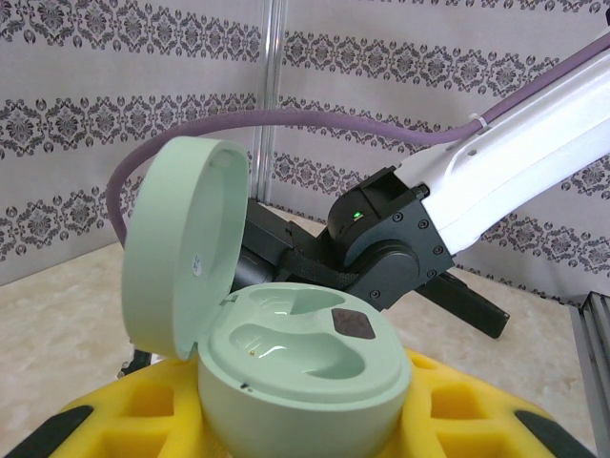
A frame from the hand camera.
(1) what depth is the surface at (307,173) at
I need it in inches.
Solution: 35.4
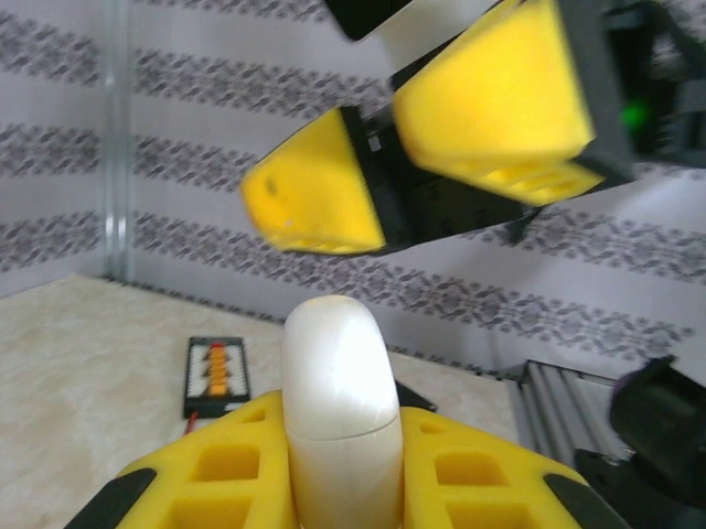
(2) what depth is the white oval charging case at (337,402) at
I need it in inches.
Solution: 2.7
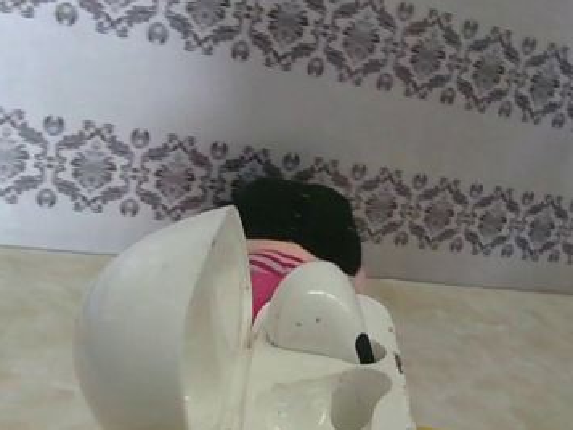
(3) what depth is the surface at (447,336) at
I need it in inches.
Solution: 20.1
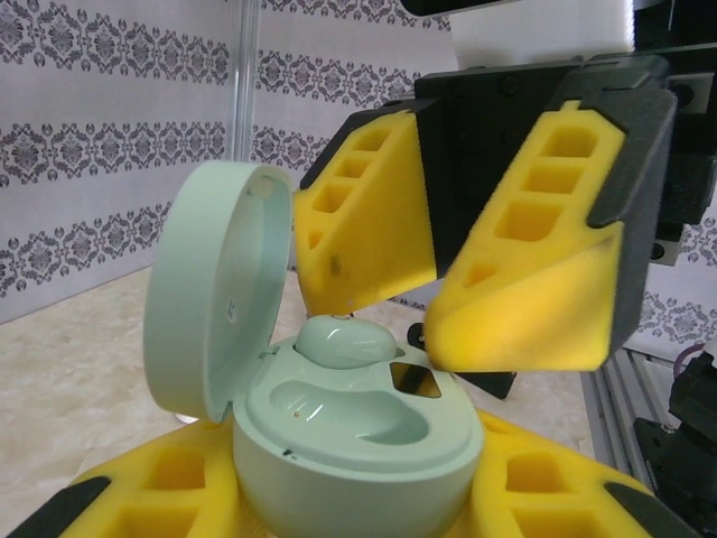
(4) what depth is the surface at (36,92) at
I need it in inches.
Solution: 20.1
